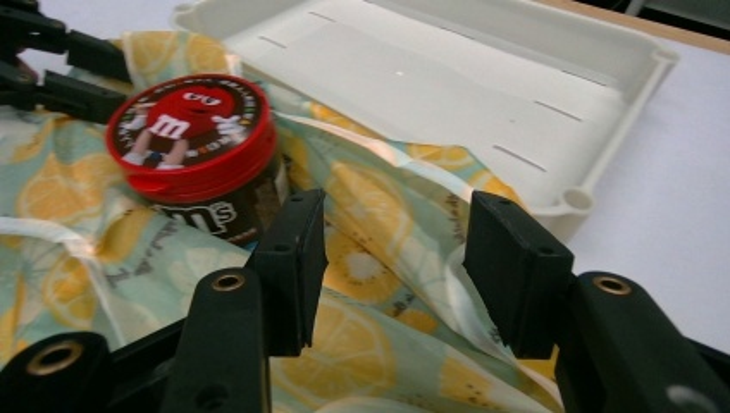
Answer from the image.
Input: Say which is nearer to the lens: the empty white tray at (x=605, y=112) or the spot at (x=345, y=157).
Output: Of the two, the empty white tray at (x=605, y=112) and the spot at (x=345, y=157), the one nearest the camera is the spot at (x=345, y=157).
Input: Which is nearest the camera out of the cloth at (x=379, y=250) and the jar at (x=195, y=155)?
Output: Between the jar at (x=195, y=155) and the cloth at (x=379, y=250), the nearer to the camera turns out to be the jar.
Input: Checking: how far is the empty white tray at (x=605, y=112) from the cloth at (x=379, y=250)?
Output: Between the empty white tray at (x=605, y=112) and the cloth at (x=379, y=250), the distance is 0.210 m.
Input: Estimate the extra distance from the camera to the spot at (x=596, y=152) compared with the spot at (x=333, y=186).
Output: The depth gap between the spot at (x=333, y=186) and the farther spot at (x=596, y=152) is 0.062 m.
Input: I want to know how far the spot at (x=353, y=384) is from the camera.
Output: Relative to the camera, the spot at (x=353, y=384) sits at a depth of 0.125 m.
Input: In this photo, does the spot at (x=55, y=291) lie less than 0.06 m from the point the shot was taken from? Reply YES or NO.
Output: NO
